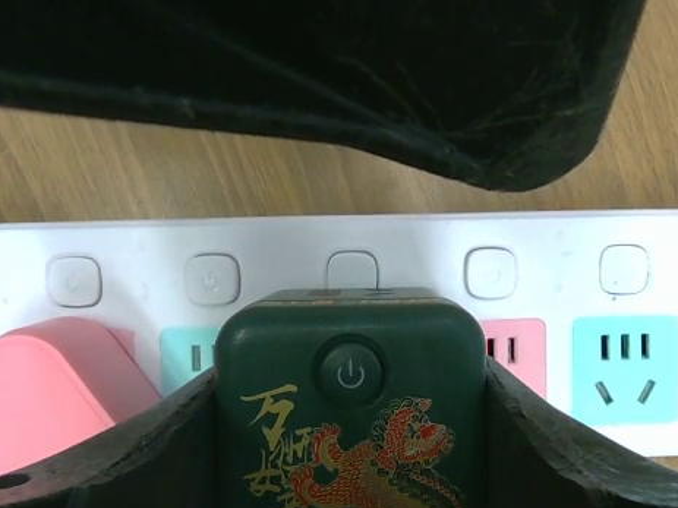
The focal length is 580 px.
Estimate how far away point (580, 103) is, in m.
0.05
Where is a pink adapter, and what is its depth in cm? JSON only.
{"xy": [56, 381], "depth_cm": 14.5}
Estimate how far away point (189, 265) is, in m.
0.17
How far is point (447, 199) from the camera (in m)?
0.20
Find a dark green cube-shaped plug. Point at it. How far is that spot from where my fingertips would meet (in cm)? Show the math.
Where the fingertips would meet: at (355, 371), depth ≈ 14.9 cm
Dark green cube-shaped plug: at (352, 388), depth ≈ 11.5 cm
Ahead = object depth − fingertip depth = 11.5 − 14.9 = -3.4 cm
Right of the fingertips ≈ 0.0 cm
Down from the fingertips ≈ -0.1 cm
Distance = √(ahead² + right² + down²) = √((-3.4)² + 0.0² + (-0.1)²) = 3.4 cm
